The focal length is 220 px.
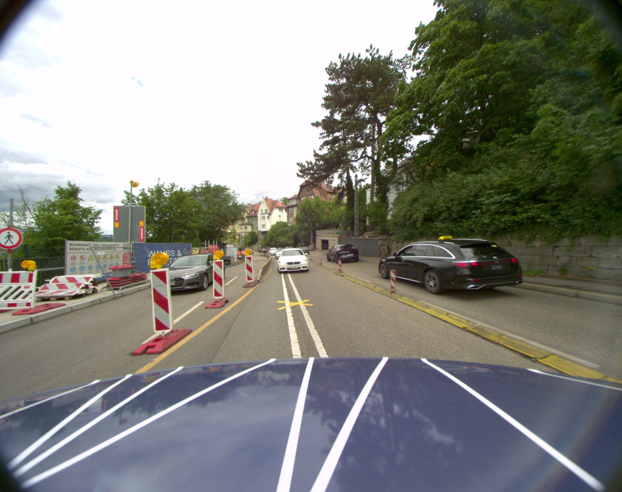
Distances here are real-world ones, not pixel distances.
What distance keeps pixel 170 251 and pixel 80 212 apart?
14.7ft

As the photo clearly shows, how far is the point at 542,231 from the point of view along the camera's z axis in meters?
6.98

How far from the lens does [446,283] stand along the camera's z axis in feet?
17.8

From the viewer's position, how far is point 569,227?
6303 millimetres

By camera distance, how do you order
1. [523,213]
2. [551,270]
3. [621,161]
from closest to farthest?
[621,161] → [551,270] → [523,213]

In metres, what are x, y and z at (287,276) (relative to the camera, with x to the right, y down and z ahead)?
(-1.38, 1.59, 12.34)

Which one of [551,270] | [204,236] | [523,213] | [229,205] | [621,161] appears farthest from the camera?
[229,205]

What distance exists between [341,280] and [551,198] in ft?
24.6

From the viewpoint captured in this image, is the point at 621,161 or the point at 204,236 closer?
the point at 621,161

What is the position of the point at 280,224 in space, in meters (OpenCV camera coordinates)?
(-10.90, -8.12, 74.19)

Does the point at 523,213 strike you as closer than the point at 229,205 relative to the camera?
Yes

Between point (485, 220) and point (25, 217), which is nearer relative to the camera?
point (485, 220)

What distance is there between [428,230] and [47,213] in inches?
728

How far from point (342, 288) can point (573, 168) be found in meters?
7.16

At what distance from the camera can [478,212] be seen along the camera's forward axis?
29.7 ft

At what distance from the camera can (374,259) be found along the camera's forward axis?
1794cm

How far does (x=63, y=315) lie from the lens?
597 centimetres

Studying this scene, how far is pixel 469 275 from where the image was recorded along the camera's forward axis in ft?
16.3

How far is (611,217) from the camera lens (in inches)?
219

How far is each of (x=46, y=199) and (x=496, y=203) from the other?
18668mm

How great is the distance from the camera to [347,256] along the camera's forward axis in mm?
16037

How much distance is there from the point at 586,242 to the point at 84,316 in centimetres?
1421

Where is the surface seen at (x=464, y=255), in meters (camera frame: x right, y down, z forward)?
(3.68, 0.16, 5.27)
